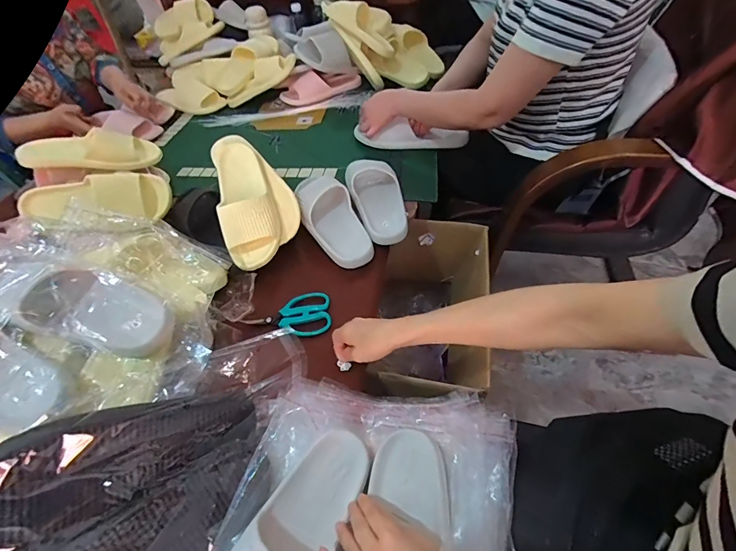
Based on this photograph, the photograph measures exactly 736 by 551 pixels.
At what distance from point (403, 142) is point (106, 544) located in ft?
3.055

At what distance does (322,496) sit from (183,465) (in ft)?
0.536

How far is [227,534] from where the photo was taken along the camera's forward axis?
42.7 cm

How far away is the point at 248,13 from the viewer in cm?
137.5

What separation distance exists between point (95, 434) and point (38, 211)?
55.7cm

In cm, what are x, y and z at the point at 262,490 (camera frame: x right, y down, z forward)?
(-12.7, 26.0, 45.8)

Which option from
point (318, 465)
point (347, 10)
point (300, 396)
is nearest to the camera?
point (318, 465)

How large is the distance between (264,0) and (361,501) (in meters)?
1.671

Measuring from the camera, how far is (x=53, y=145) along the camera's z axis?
0.791 m

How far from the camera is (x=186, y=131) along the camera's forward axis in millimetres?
1191

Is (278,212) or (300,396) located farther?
(278,212)

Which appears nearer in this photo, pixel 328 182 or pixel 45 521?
pixel 45 521

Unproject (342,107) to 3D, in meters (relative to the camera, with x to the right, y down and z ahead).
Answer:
(-0.079, -0.529, 1.189)

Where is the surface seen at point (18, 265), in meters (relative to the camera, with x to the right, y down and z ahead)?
(-0.495, -0.015, 0.541)

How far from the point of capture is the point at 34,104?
46.18 inches

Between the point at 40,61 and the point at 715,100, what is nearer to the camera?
the point at 715,100

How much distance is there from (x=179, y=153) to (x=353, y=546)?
1.112 metres

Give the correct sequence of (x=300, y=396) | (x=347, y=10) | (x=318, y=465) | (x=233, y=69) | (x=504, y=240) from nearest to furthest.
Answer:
(x=318, y=465) < (x=300, y=396) < (x=504, y=240) < (x=347, y=10) < (x=233, y=69)

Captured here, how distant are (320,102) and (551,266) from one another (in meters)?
0.962

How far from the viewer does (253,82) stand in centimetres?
123.9

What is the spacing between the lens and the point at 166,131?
115.9 centimetres

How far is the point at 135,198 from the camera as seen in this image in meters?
0.771

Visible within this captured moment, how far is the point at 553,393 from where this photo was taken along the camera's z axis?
1.064m
